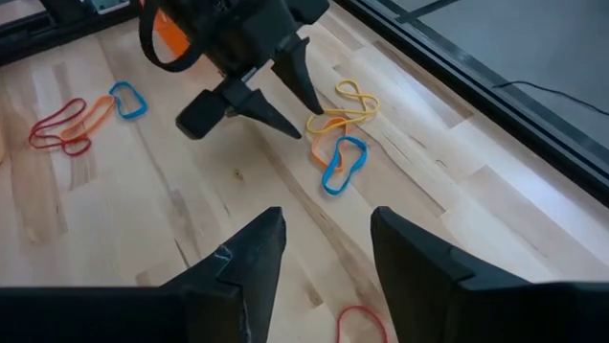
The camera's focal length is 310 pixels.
Of the point at (161, 210) and the point at (281, 34), the camera is farther from the point at (161, 210).
The distance between the lens and the point at (339, 301) is 26.0 centimetres.
Of the point at (339, 52) and the point at (603, 123), the one sitting further away is the point at (603, 123).
